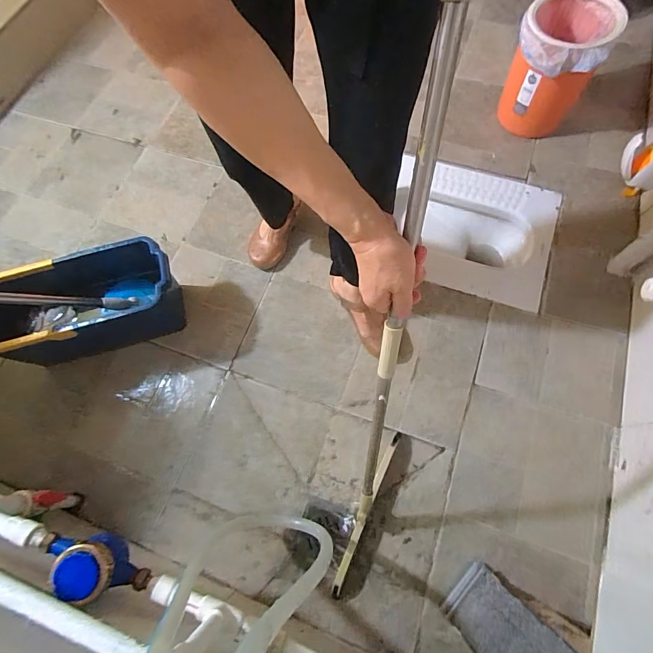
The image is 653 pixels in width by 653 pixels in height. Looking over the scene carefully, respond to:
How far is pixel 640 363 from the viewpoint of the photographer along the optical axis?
0.848 metres

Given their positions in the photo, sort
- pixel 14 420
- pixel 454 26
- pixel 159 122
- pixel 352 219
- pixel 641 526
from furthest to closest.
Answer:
pixel 159 122, pixel 14 420, pixel 641 526, pixel 352 219, pixel 454 26

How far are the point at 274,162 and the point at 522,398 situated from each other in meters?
0.818

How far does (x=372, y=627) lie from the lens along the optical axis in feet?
2.434

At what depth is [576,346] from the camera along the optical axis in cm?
92.3

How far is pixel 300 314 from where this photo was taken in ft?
3.303

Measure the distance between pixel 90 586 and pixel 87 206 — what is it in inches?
42.10

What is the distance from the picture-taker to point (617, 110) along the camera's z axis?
4.030ft

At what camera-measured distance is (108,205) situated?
1180 millimetres

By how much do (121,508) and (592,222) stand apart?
138.0 cm

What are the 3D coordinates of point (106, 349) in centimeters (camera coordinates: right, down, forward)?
(-57.5, 5.9, 97.8)

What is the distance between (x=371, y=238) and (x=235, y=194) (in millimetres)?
902

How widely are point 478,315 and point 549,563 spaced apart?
0.554 meters

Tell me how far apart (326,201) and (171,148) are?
1107mm

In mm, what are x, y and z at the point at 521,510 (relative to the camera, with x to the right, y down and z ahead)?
(419, 395, 806)

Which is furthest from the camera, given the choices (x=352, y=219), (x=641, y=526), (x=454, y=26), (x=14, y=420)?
(x=14, y=420)

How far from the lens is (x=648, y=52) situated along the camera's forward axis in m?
1.235

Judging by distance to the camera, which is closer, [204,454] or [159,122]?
[204,454]

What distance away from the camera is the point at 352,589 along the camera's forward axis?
77.4cm

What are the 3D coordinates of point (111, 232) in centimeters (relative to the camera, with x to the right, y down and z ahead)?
(-65.1, -28.3, 113.4)

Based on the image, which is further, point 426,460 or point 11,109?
point 11,109

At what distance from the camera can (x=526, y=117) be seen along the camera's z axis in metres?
1.080

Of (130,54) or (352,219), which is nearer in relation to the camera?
(352,219)
